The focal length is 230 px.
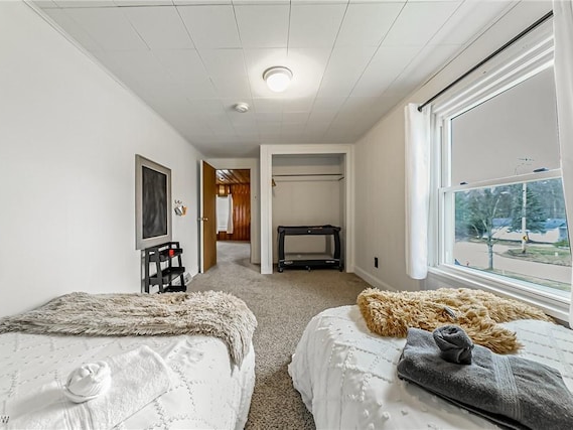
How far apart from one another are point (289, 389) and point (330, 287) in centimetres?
188

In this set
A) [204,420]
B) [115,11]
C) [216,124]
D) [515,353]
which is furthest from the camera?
[216,124]

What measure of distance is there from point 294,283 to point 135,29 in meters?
3.03

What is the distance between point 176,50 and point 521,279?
265cm

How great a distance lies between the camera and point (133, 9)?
123 centimetres

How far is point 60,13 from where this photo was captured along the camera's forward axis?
122cm

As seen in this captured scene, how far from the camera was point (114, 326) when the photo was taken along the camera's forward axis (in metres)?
0.91

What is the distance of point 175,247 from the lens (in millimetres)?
2858

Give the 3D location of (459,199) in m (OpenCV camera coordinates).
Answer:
(1.39, -0.12, 1.96)

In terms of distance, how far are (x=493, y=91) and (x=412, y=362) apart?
1.78 metres

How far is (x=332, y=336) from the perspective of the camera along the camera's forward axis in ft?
3.19

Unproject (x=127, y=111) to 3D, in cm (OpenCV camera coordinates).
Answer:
(-143, -93, 199)

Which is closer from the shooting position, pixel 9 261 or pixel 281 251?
pixel 9 261

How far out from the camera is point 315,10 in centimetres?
131

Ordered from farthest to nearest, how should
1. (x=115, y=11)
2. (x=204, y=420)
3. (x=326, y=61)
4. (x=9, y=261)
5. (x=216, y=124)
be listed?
(x=216, y=124)
(x=326, y=61)
(x=115, y=11)
(x=9, y=261)
(x=204, y=420)

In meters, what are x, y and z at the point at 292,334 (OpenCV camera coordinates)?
(0.04, 0.97, 1.88)

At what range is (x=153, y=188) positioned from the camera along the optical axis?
2.44m

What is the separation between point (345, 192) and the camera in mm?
3939

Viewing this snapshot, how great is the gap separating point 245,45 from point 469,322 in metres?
1.98

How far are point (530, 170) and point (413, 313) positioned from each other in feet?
3.61

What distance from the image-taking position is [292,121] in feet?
9.55

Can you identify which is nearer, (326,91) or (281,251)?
(326,91)

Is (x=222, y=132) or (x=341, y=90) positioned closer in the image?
(x=341, y=90)
